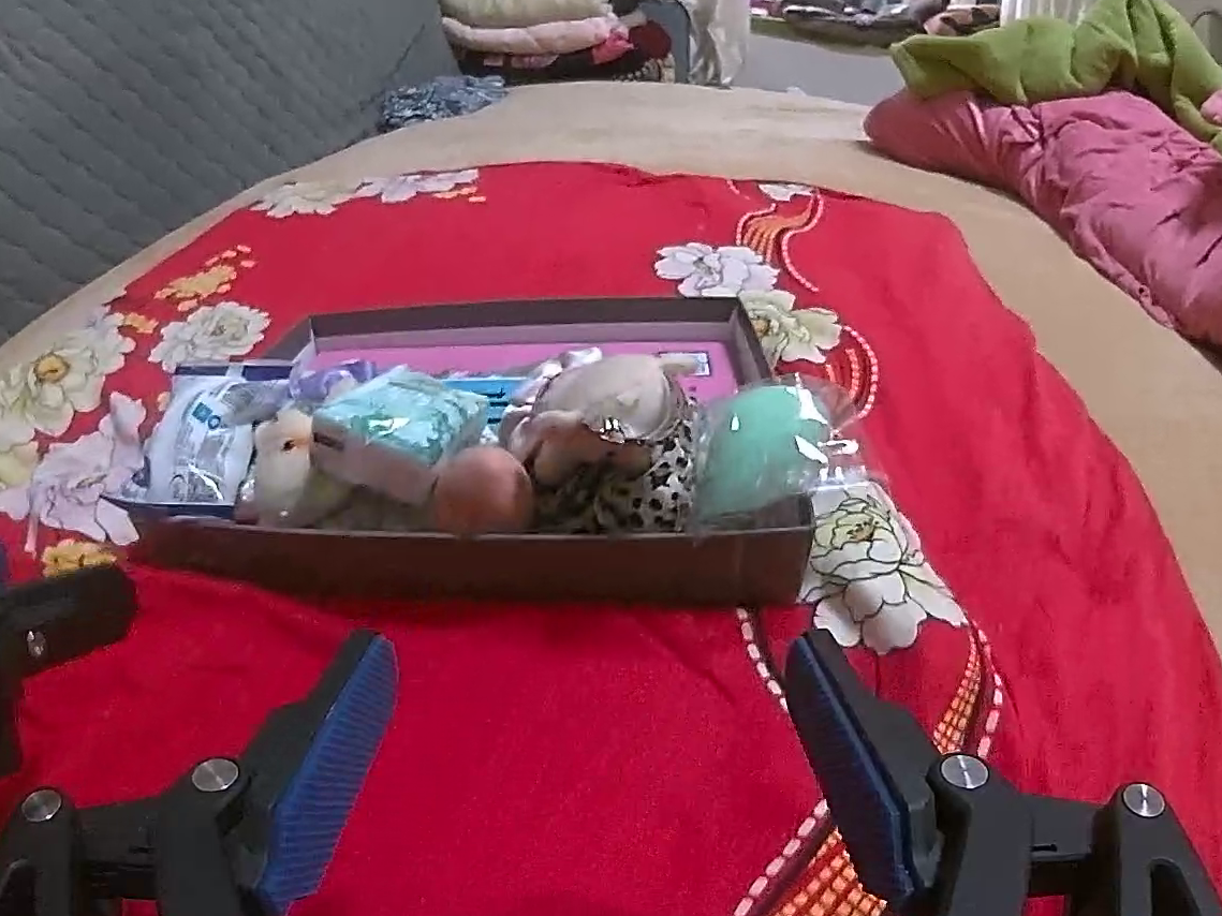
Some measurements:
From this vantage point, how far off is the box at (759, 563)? That's 23.8 cm.
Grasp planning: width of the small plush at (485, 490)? Best guess: 3.7 cm.
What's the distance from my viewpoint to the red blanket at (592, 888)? It's 16.6 cm away.
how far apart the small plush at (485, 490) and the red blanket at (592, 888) Somewhere around 13.7 cm.
